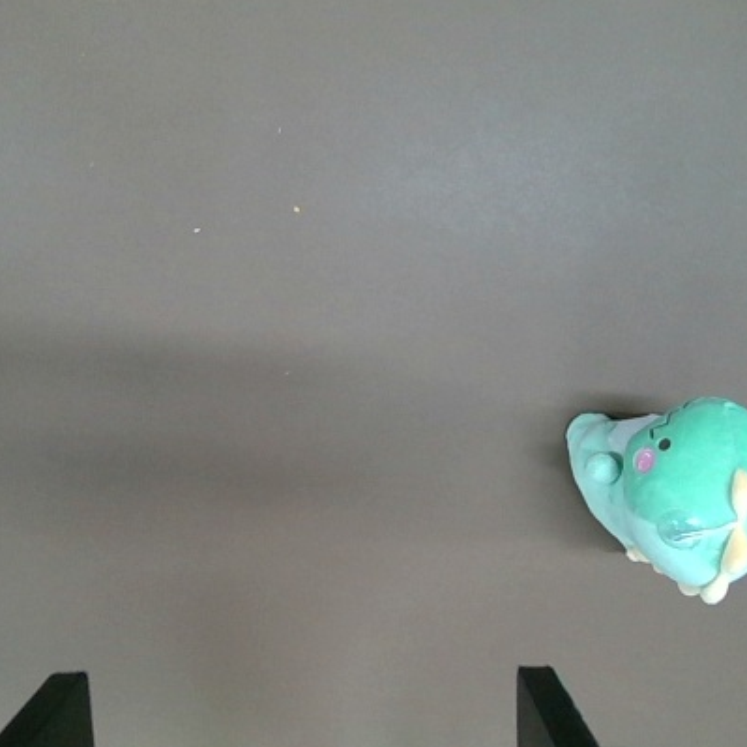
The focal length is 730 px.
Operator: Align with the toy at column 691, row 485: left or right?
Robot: Right
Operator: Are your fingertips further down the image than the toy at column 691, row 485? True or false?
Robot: True
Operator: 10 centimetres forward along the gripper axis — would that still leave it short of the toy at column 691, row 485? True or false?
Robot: True
